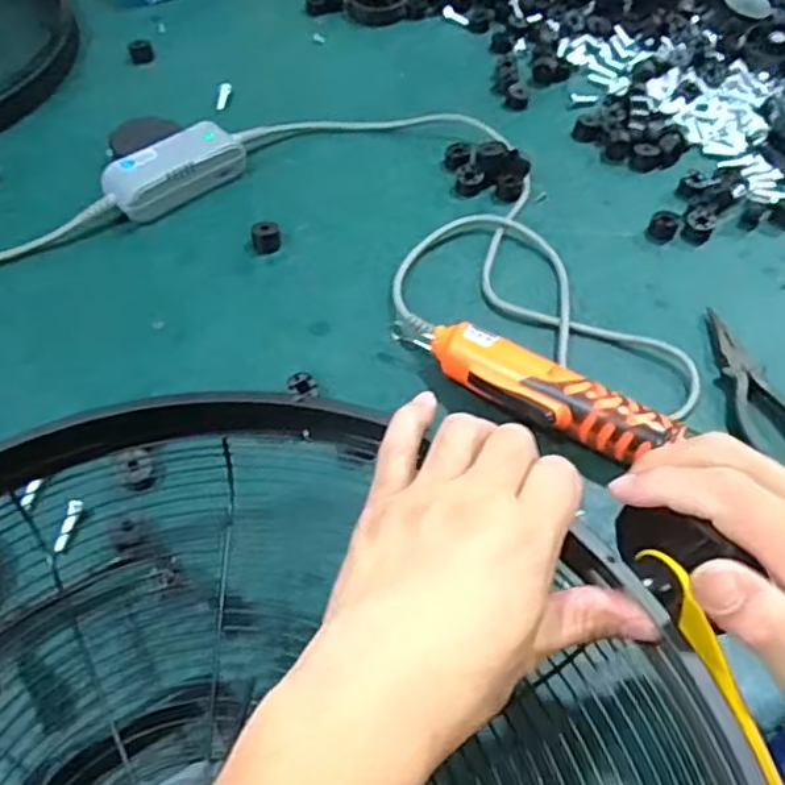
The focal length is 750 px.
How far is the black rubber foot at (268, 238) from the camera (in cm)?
65.5
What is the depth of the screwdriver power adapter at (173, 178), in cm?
67.7
